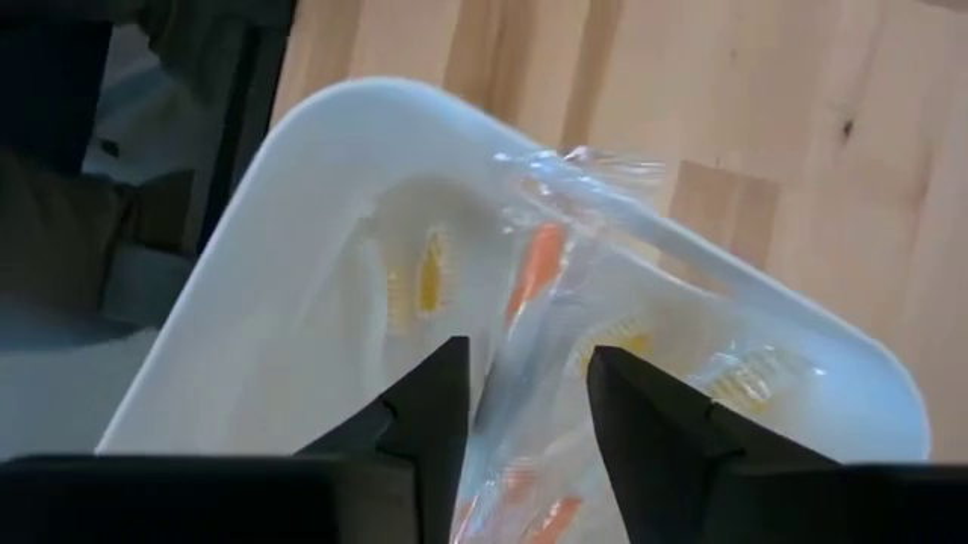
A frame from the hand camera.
Measured along the approach axis, the fingertips are short of the white tray located at x=288, y=302 by 5.4 cm.
Lining my fingers up with the orange toothbrush located at x=533, y=272 takes a sideways move of 0.6 cm right.
The orange toothbrush located at x=533, y=272 appears at a camera distance of 16.5 cm.
With respect to the gripper tips, the lateral displacement of the white tray located at x=288, y=302 is 7.6 cm left.
